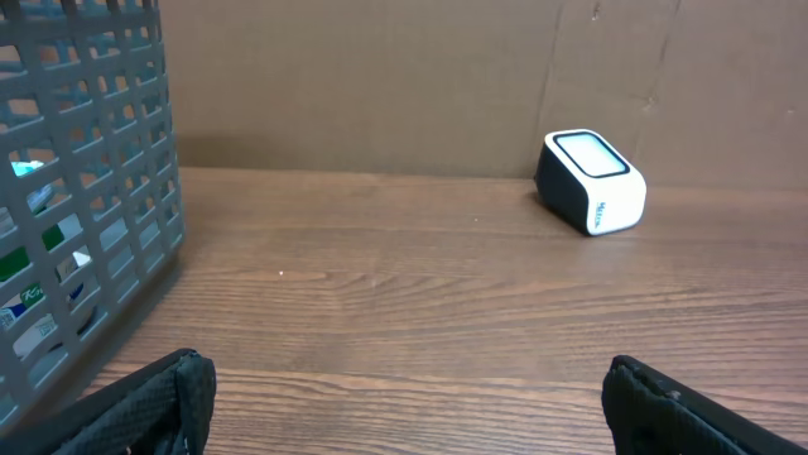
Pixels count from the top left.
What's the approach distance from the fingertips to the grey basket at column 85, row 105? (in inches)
The remaining forward travel before the fingers are even with the grey basket at column 85, row 105 is 6.8 in.

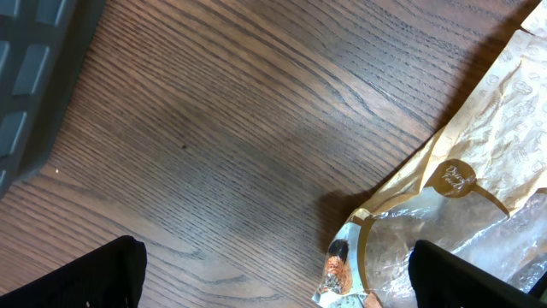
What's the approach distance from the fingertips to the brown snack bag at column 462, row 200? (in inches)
The remaining forward travel before the fingers are even with the brown snack bag at column 462, row 200 is 2.4 in.

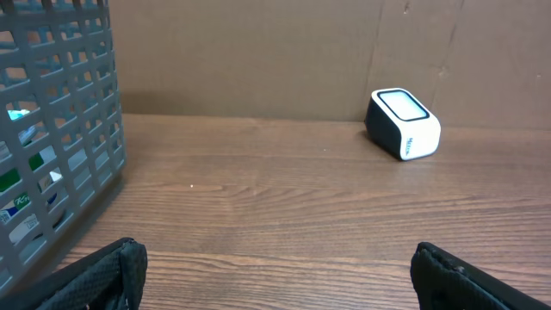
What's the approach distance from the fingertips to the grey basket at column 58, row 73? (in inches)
The remaining forward travel before the fingers are even with the grey basket at column 58, row 73 is 6.8 in.

